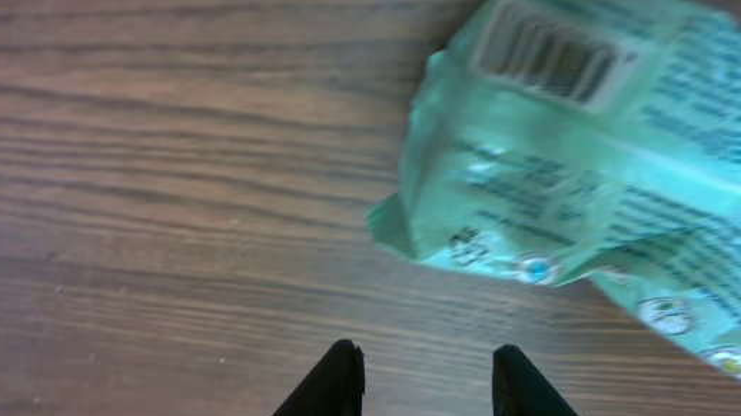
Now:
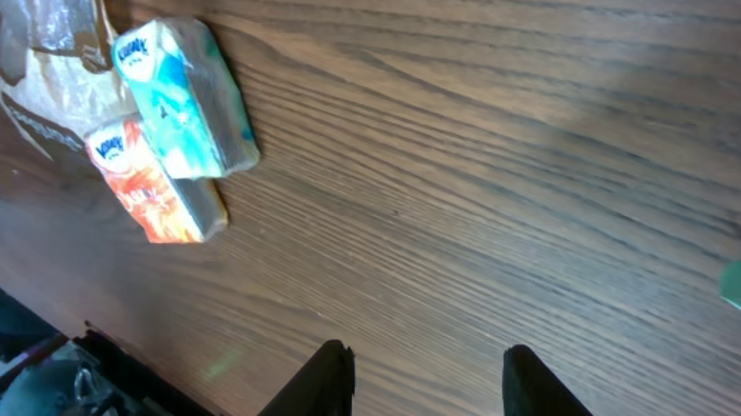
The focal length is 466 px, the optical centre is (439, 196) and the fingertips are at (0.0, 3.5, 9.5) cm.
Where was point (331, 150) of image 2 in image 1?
out of view
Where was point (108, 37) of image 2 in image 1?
out of view
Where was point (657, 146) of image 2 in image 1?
[274, 100]
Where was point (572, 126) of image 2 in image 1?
[180, 99]
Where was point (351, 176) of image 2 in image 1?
out of view
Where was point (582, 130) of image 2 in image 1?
[192, 101]
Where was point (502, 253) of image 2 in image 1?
[189, 267]
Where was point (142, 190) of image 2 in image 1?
out of view
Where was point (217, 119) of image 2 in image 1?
out of view
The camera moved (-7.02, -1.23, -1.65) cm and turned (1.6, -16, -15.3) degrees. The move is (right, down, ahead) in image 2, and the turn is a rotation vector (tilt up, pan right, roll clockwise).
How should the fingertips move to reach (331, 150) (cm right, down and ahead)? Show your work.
In image 1: out of view, so can't triangulate
Estimated depth ≈ 21.8 cm
Right of the camera = (x − centre x) × depth ÷ focal length = (331 − 439) × 21.8 ÷ 466 = -5.1 cm
Down from the camera = (y − centre y) × depth ÷ focal length = (150 − 196) × 21.8 ÷ 466 = -2.2 cm
Offset = (right, down, depth) − fingertips = (-5.1, -2.2, 21.8) − (0.0, 3.5, 9.5) = (-5.1, -5.7, 12.3) cm
If I closed now, would that point be between the fingertips? no
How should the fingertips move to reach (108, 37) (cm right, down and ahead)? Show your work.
In image 1: out of view, so can't triangulate
Estimated depth ≈ 24.7 cm
Right of the camera ≈ -17.8 cm
Down from the camera ≈ -8.5 cm
Offset = (right, down, depth) − fingertips = (-17.8, -8.5, 24.7) − (0.0, 3.5, 9.5) = (-17.8, -12.0, 15.2) cm
If I closed now, would that point be between the fingertips? no
